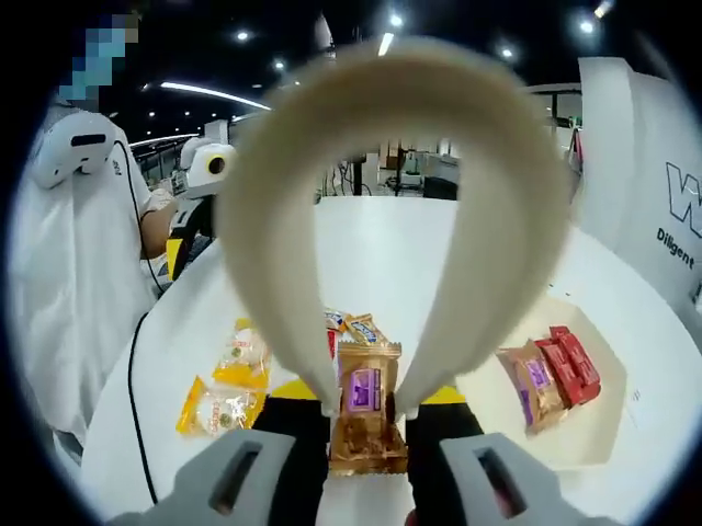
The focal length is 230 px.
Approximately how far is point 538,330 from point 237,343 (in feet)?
0.961

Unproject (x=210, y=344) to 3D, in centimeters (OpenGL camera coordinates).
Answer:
(-14.8, -6.9, -18.0)

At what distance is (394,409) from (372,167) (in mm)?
4357

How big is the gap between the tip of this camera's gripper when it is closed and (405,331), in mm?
87

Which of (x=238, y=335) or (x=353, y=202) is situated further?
(x=353, y=202)

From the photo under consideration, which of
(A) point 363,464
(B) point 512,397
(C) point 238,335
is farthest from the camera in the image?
(C) point 238,335

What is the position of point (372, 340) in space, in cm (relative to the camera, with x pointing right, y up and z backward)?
(0.8, -5.8, -19.2)

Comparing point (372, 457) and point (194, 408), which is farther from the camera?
point (194, 408)

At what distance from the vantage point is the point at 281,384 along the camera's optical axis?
0.515 feet

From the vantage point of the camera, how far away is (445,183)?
93.84 inches

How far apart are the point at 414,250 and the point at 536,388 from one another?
0.880 ft

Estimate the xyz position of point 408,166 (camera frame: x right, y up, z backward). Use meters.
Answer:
(0.821, 1.949, -3.860)

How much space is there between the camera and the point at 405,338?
0.665 ft

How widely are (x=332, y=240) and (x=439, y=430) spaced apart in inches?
13.48

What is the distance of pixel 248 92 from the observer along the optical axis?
10.841ft

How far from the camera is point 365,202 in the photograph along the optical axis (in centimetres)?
59.7

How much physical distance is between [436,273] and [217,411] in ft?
0.941

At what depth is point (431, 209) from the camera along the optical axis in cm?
56.6

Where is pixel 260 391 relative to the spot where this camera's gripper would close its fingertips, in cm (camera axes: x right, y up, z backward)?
(-8.9, -3.4, -1.7)

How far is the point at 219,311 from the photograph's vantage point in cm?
22.1

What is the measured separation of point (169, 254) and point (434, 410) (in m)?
0.253

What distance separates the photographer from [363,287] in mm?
269

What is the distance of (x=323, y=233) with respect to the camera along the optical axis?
16.00 inches

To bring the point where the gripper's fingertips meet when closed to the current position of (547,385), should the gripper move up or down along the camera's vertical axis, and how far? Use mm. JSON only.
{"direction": "down", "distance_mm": 32}

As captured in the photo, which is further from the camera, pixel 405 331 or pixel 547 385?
pixel 405 331

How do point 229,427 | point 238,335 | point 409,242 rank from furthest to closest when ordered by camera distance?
point 409,242 → point 238,335 → point 229,427

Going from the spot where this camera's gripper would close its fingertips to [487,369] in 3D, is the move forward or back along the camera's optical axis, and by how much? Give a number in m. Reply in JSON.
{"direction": "forward", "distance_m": 0.034}
